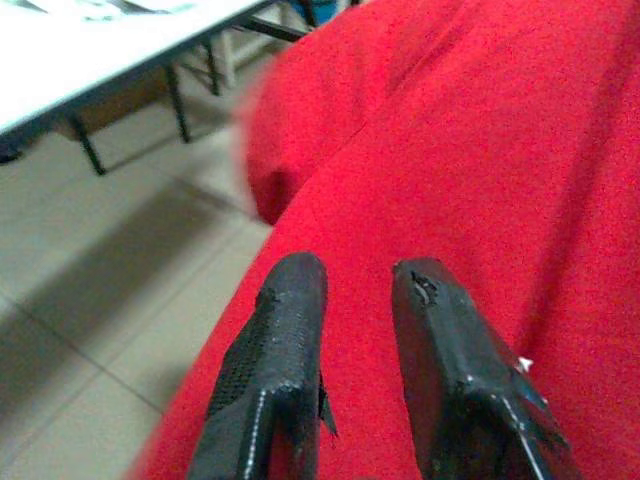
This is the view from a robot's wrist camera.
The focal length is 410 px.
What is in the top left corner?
A white-topped table
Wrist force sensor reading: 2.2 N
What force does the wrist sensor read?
The wrist force sensor reads 2.2 N.
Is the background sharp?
No, it's blurry
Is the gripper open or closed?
The gripper is open, with a gap between its two fingers.
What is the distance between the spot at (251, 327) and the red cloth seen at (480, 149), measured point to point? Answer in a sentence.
I'd say 0.15 meters.
